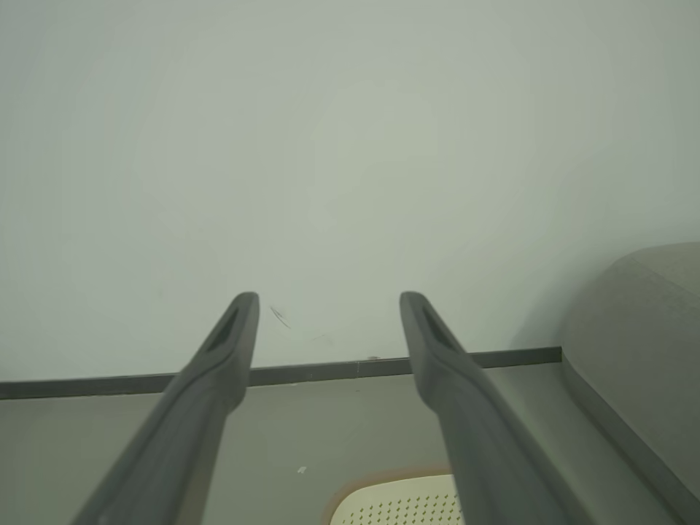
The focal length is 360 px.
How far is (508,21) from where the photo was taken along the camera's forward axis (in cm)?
47.0

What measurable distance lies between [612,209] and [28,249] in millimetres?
1001

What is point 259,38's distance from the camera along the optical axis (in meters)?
0.443

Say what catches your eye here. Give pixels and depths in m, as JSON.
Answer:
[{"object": "floor", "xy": [323, 430], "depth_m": 0.647}]

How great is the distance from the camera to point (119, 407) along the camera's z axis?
2.143 feet

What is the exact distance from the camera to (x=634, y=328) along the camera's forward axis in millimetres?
553

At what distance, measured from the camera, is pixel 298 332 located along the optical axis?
701 millimetres

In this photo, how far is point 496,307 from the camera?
0.734 metres

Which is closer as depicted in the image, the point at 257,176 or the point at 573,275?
the point at 257,176

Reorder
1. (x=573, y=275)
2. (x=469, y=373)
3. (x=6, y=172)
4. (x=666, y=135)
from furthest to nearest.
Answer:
(x=573, y=275), (x=666, y=135), (x=6, y=172), (x=469, y=373)

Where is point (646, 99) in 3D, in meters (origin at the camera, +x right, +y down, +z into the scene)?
(0.466, -0.256, 0.551)

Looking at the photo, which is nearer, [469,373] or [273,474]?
[469,373]

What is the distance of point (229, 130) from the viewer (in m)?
0.497

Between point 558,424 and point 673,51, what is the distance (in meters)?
0.653

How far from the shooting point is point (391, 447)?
0.625 meters

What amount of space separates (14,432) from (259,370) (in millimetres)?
437

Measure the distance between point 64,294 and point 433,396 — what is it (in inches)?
28.38

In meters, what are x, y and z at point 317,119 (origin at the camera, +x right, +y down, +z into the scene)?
(-0.046, -0.205, 0.504)
